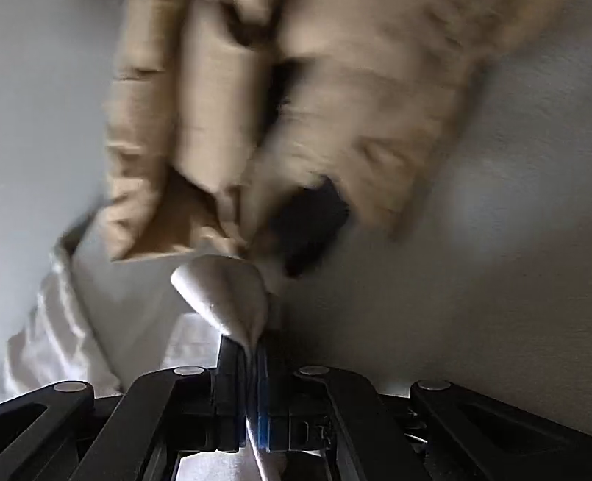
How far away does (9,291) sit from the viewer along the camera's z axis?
1.858 feet

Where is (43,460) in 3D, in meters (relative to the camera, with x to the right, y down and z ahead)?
(-0.034, 0.031, 0.066)

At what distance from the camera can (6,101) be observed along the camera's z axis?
1.586 feet

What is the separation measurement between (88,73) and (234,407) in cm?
46.8

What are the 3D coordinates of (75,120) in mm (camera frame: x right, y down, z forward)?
(-212, -115, 490)

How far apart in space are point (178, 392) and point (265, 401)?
0.016 m

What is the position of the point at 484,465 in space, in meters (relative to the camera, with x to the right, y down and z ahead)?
(0.025, 0.030, 0.065)

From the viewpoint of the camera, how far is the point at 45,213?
527 millimetres

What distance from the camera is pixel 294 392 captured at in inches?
4.01

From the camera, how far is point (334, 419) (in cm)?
8.4

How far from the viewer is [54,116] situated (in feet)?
1.604

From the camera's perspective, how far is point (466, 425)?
7.7cm

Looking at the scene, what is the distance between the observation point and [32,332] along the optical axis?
574mm

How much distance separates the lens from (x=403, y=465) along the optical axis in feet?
0.220
